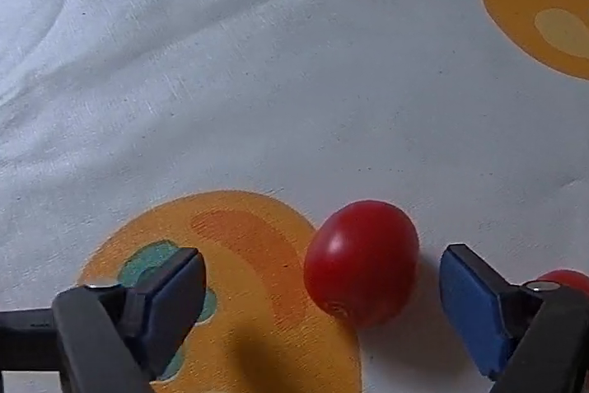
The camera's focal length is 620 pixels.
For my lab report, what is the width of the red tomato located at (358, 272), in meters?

About 0.029 m, judging by the image.

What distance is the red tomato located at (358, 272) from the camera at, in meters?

Depth: 0.149 m.

